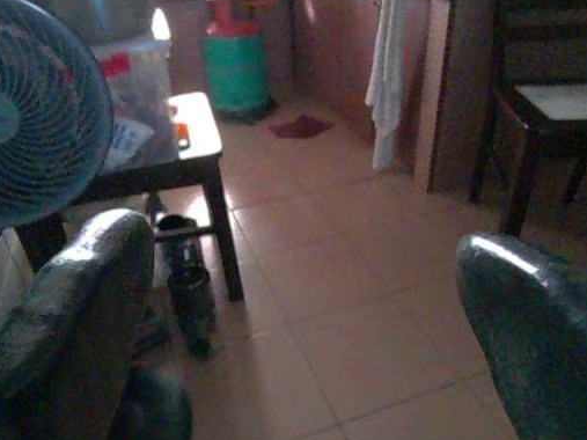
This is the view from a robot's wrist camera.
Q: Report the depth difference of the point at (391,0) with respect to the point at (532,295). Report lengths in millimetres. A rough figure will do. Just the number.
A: 1378
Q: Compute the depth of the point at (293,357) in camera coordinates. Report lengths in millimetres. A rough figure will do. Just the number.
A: 1079
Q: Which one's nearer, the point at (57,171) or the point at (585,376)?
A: point at (585,376)
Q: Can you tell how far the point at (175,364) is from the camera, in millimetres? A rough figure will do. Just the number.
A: 1075
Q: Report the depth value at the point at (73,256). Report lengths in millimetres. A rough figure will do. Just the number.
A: 75
